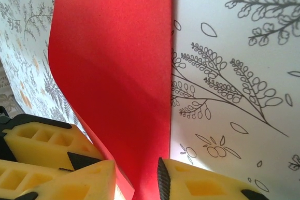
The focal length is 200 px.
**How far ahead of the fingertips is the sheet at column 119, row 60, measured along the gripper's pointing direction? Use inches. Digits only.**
1.5

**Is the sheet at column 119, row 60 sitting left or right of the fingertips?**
left

